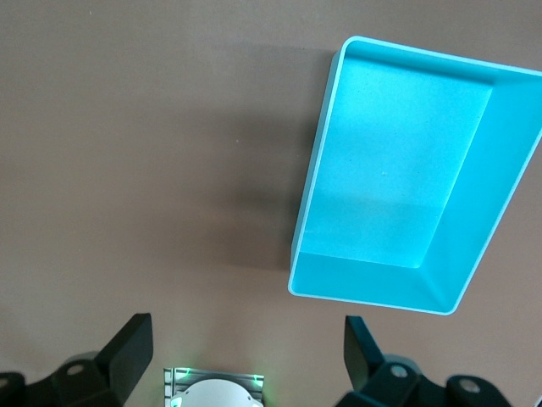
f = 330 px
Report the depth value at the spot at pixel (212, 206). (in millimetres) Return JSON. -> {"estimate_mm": 502}
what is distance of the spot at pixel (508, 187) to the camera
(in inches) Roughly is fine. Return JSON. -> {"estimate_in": 15}
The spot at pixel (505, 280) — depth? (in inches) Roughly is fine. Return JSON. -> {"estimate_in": 22}
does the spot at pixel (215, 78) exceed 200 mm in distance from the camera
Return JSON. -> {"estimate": true}
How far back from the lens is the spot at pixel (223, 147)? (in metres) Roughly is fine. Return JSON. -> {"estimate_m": 0.47}
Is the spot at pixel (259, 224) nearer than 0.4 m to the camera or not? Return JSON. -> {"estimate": false}
